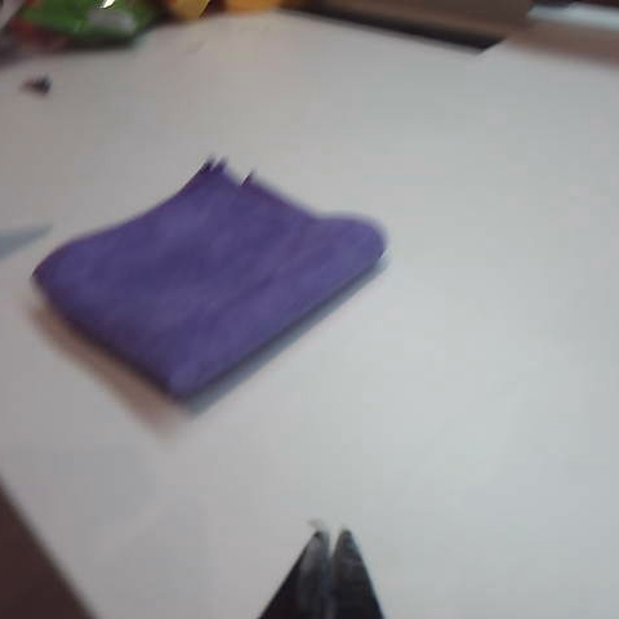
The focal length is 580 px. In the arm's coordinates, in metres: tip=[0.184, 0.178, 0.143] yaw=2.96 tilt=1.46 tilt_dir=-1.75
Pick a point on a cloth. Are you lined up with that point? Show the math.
Cloth: at (209, 276)
Going straight down, the gripper lands: below the picture
Offset right in the picture ~ -0.107 m
Offset up in the picture ~ 0.226 m
Picture right, in the arm's axes = (cos(yaw), sin(yaw)) = (cos(2.96), sin(2.96)) = (-0.984, 0.181)
Picture up, in the arm's axes = (-sin(yaw), cos(yaw)) = (-0.181, -0.984)
Move = offset right * picture right + offset up * picture up = -0.107 * (-0.984, 0.181) + 0.226 * (-0.181, -0.984) = (0.064, -0.242) m
New position = tip + move = (0.184, 0.178) + (0.064, -0.242) = (0.248, -0.064) m
Distance to move = sqrt(0.064**2 + (-0.242)**2) = 0.250 m
Lined up (within 0.02 m)? 0.250 >= 0.02, so no
